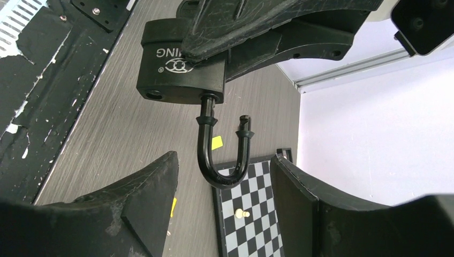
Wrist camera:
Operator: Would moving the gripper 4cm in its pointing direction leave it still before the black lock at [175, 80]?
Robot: no
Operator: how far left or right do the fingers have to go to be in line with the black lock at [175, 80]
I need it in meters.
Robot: 0.027m left
